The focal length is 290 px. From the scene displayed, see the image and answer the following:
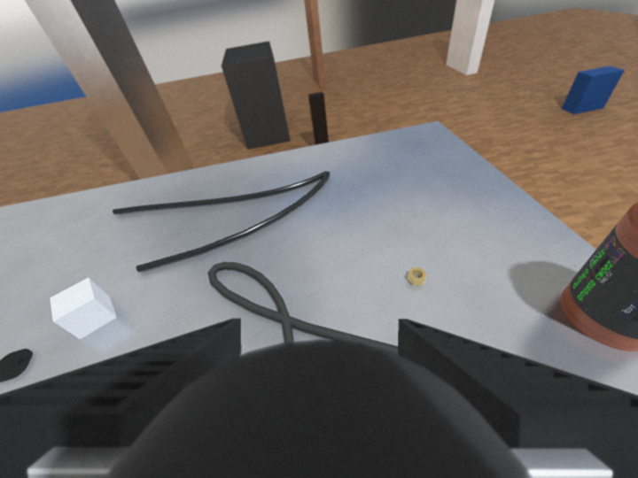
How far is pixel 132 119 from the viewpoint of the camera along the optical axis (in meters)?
1.42

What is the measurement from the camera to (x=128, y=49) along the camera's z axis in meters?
1.49

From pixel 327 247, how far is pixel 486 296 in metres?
0.14

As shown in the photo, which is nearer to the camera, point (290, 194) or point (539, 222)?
point (539, 222)

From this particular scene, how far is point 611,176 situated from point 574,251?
5.882 feet

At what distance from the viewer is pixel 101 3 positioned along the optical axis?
1.32 metres

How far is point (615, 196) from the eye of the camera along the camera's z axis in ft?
4.45

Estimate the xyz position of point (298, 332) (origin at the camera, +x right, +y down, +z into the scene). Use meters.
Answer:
(-0.015, 0.070, 0.215)

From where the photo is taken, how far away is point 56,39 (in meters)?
1.17

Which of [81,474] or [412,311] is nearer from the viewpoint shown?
[81,474]

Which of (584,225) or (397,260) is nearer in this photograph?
(397,260)

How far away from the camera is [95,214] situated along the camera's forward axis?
36.2cm

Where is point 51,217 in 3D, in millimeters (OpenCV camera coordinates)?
(-342, -28, 370)

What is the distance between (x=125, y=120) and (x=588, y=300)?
5.830 feet

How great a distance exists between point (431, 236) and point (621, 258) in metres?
0.13

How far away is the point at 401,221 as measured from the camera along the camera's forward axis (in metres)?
0.29

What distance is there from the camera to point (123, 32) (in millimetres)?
1471

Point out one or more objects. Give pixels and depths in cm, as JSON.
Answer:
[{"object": "block", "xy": [82, 308], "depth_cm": 22.3}, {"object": "nut", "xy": [419, 273], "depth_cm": 23.5}]
